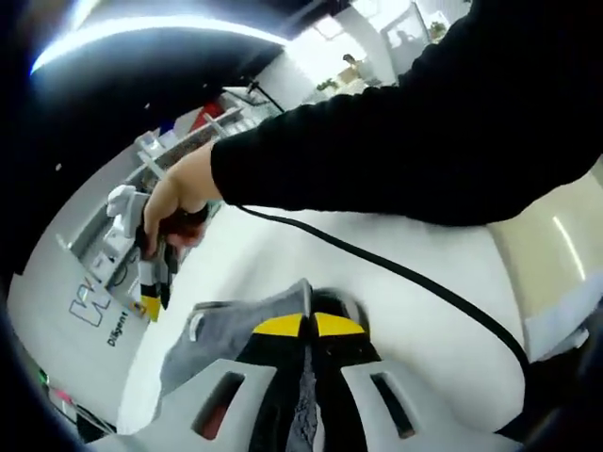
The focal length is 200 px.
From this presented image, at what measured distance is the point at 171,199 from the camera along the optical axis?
0.210 meters

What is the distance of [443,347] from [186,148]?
3769mm

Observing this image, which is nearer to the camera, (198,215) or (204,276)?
(198,215)

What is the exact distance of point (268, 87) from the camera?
4.559 m

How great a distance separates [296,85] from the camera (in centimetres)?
432.3

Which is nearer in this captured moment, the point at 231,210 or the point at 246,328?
the point at 246,328

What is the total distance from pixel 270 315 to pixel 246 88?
87.72 inches

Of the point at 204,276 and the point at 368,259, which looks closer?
the point at 368,259

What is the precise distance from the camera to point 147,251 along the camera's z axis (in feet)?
0.657

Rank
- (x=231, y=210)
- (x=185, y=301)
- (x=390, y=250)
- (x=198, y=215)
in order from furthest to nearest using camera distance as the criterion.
(x=231, y=210), (x=185, y=301), (x=198, y=215), (x=390, y=250)

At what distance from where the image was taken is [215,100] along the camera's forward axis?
3.915 meters

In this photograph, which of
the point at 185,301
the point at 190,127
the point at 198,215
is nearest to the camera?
the point at 198,215

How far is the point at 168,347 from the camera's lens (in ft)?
1.069

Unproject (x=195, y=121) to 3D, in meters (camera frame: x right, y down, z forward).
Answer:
(-2.459, -2.342, 3.571)

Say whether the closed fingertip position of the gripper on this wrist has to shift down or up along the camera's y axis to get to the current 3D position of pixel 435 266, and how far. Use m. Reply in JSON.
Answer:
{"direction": "up", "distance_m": 0.022}

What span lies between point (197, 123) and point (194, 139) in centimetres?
114.4

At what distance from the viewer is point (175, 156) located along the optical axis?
2671mm

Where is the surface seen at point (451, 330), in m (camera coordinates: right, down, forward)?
(0.082, 0.059, 0.078)

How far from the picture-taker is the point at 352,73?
9.841 ft

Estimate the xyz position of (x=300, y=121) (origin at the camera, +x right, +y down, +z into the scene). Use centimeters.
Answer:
(-0.4, -8.7, 15.1)

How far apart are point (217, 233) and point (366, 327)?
2.400 ft

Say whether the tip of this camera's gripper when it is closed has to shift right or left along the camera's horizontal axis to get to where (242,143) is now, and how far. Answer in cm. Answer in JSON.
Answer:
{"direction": "left", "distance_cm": 5.7}

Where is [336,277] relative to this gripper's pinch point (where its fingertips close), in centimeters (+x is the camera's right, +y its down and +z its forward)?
(3.1, -0.4, 4.9)

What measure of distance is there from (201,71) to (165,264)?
4.015 meters

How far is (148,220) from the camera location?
0.199 m

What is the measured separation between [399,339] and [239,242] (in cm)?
39.7

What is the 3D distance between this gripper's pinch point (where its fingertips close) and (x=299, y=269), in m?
0.094
